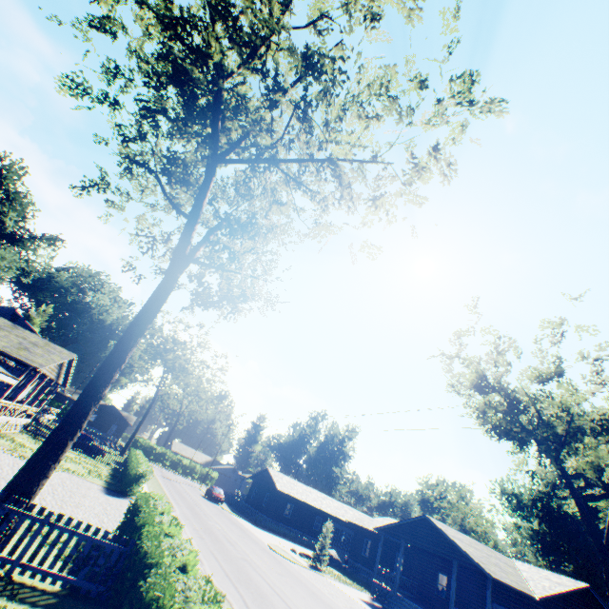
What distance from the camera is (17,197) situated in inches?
1828

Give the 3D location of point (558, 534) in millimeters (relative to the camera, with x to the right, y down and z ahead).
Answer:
(28029, 25400, 33656)

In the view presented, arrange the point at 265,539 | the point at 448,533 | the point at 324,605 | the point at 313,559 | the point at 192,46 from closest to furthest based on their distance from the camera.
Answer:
the point at 192,46
the point at 324,605
the point at 448,533
the point at 313,559
the point at 265,539

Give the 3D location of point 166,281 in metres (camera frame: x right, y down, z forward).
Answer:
(-4.94, -0.83, 10.87)

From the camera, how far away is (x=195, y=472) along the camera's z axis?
66125 mm

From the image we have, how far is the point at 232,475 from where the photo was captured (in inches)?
3059

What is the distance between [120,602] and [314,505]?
141 feet

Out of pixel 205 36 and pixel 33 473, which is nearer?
pixel 33 473

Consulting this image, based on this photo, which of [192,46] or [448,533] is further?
[448,533]

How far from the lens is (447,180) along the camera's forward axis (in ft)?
43.7

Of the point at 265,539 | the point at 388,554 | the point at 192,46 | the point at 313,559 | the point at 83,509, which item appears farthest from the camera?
the point at 388,554

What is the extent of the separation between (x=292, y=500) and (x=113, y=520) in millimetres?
34310

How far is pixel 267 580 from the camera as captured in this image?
615 inches

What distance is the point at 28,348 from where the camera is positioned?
21.4 m

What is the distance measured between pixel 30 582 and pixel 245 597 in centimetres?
818

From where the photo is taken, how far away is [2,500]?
7129 millimetres

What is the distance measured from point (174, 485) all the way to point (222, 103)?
4330 centimetres

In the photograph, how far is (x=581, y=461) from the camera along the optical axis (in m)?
21.5

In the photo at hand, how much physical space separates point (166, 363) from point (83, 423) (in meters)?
42.8

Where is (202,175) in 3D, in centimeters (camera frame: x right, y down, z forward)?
(-579, -730, 1725)

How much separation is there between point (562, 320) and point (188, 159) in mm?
21987

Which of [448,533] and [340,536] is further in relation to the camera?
[340,536]

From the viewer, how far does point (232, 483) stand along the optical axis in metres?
77.4
